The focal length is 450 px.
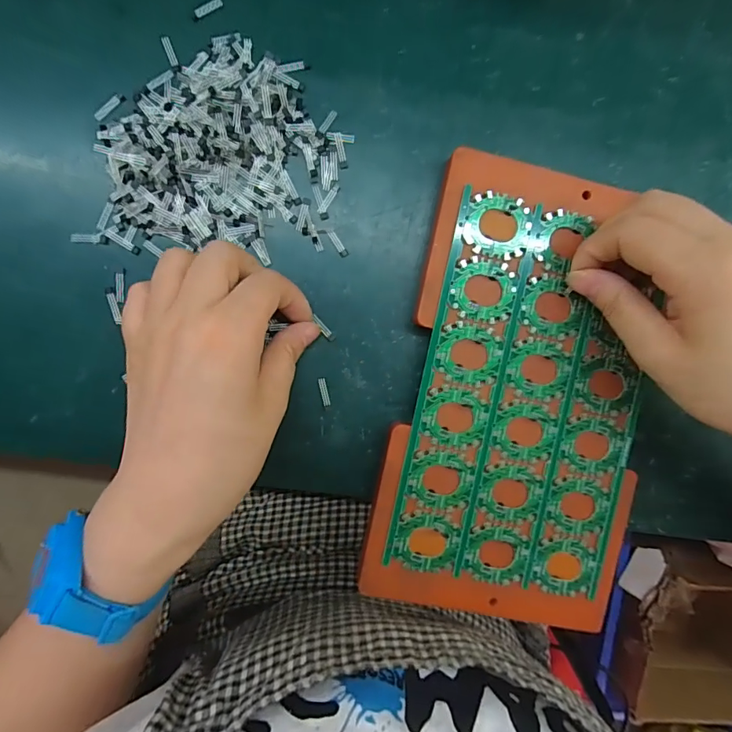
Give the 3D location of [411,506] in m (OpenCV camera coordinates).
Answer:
(0.024, 0.075, 0.240)

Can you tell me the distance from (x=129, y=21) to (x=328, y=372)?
0.204 metres

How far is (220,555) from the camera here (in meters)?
0.337

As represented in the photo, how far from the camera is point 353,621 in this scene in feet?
0.712

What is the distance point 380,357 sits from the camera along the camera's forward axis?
0.822 ft

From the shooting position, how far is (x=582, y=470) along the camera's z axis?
0.247 m

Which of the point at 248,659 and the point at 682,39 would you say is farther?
the point at 682,39

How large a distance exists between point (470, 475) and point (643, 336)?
107 mm

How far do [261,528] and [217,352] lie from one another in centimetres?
19.8

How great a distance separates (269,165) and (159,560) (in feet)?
0.636

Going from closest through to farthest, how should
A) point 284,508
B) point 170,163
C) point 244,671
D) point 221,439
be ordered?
point 221,439 → point 244,671 → point 170,163 → point 284,508

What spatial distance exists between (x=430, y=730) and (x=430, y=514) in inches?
3.56

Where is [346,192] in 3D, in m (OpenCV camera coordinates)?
(-0.010, -0.093, 0.242)

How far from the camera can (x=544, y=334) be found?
0.241 meters

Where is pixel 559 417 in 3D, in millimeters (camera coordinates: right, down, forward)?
(105, 28, 244)

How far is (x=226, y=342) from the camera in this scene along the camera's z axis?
7.05 inches

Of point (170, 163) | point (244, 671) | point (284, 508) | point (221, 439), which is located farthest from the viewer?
point (284, 508)

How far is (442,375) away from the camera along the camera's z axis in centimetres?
23.8

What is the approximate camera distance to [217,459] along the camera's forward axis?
180mm

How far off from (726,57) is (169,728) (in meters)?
0.422

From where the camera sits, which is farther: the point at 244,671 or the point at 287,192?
the point at 287,192

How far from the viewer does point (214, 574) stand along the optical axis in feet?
1.083

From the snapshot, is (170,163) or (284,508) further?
(284,508)
